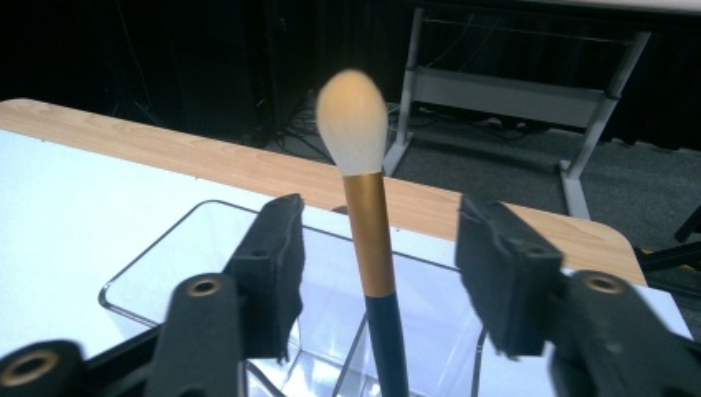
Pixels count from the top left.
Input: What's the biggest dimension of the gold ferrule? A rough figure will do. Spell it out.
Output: Four centimetres.
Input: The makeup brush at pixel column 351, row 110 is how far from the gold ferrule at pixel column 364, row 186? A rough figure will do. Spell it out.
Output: Three centimetres.
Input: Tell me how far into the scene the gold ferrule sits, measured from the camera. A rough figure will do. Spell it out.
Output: Thirteen centimetres.
